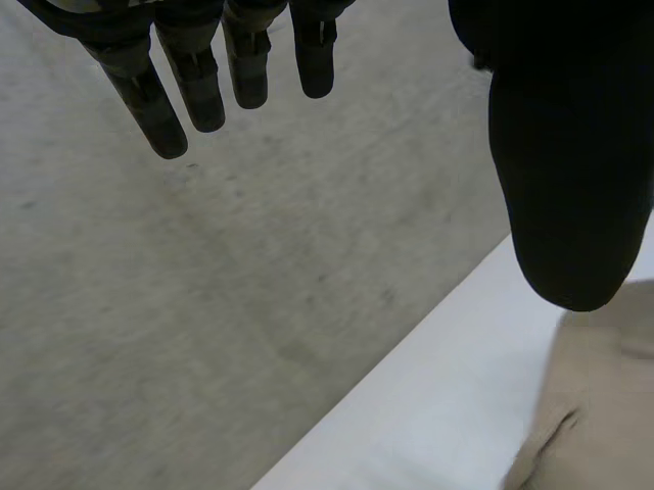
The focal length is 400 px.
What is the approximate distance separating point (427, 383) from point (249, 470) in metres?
0.28

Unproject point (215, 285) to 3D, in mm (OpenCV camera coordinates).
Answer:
(-166, 54, 591)

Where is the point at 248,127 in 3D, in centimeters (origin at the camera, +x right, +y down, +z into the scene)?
(-12.9, -19.8, 65.3)

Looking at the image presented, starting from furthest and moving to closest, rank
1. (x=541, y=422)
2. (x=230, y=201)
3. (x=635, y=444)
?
(x=230, y=201) > (x=541, y=422) > (x=635, y=444)

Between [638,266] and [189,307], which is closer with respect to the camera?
[638,266]

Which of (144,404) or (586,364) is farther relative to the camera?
(144,404)

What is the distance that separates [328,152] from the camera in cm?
69.5

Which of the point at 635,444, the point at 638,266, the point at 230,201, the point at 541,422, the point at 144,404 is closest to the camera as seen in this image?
the point at 635,444

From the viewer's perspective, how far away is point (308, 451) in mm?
540

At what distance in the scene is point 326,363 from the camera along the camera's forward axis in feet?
2.06

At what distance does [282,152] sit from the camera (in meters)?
0.67

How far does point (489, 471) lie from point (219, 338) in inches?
15.49

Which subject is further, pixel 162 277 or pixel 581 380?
pixel 162 277

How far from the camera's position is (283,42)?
0.70 metres

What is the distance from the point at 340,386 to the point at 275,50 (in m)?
0.58

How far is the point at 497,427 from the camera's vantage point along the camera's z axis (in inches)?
13.74

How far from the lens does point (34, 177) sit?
533mm

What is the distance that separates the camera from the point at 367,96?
0.74m

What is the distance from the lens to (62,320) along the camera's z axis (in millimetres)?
516

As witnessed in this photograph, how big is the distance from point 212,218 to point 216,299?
122 millimetres

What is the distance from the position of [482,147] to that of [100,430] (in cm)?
81.6

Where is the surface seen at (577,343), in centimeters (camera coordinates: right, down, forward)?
(23.6, 9.0, 37.6)

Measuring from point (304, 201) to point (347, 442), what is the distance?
366 millimetres
